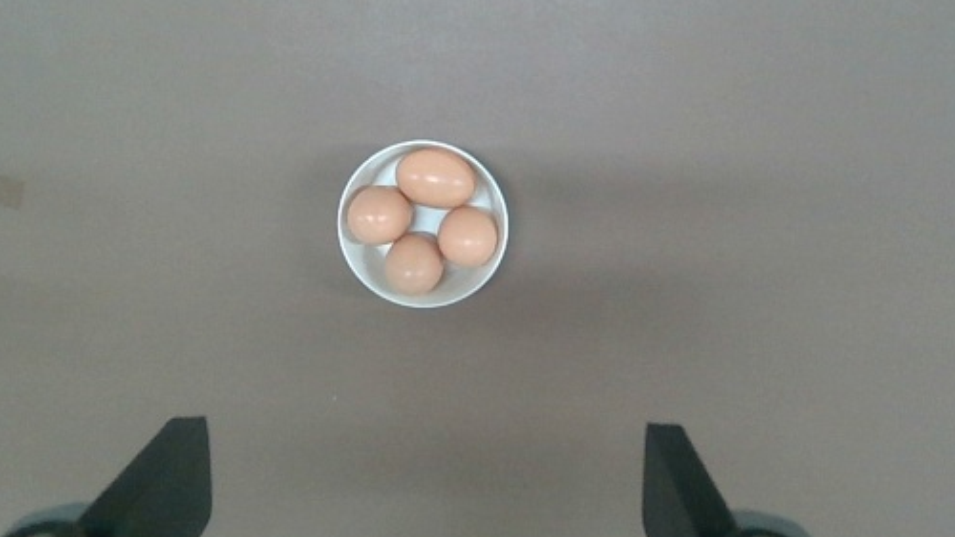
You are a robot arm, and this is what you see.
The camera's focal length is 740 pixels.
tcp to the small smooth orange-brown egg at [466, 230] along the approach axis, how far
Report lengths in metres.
0.351 m from the fingertips.
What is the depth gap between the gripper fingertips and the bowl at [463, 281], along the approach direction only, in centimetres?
Roughly 36.1 cm.
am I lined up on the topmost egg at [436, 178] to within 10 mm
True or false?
false
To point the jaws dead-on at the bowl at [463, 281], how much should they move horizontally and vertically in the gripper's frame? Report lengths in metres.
The gripper should go 0.001 m right and 0.061 m down.
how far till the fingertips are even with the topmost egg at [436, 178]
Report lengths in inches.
That'd be 13.9 in.
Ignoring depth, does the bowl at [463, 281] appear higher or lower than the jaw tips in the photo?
In the photo, the bowl at [463, 281] appears higher than the jaw tips.
